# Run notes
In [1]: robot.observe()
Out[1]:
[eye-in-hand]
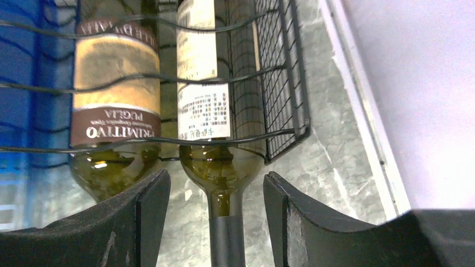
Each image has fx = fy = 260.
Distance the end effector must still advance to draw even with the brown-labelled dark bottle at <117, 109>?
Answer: about 6.5 centimetres
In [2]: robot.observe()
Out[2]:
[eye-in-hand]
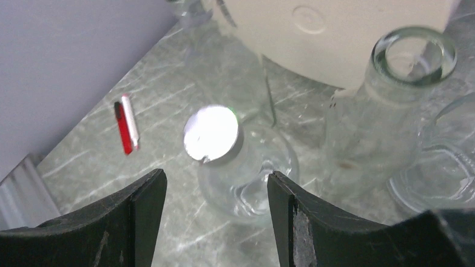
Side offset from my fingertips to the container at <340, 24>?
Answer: 11.4 centimetres right
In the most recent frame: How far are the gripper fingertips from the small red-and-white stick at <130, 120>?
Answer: about 34.4 centimetres
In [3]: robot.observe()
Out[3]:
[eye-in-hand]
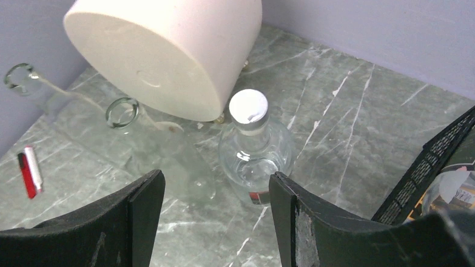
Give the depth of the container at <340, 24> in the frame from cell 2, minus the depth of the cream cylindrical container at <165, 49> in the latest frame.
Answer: -4.3 centimetres
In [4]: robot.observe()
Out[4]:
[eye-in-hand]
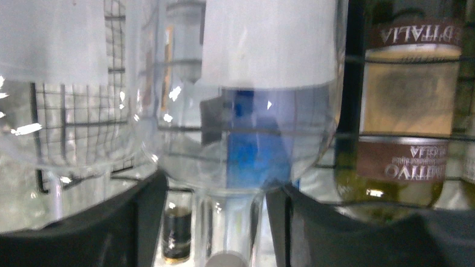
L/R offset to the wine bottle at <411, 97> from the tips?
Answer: 12.0 centimetres right
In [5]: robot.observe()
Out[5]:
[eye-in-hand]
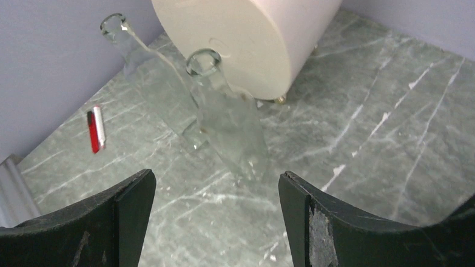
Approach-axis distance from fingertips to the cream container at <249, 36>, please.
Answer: about 22.6 centimetres
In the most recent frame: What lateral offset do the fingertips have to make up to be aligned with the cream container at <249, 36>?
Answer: 3.3 centimetres right
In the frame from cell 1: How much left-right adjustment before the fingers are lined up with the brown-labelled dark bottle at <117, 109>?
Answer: 7.8 centimetres left
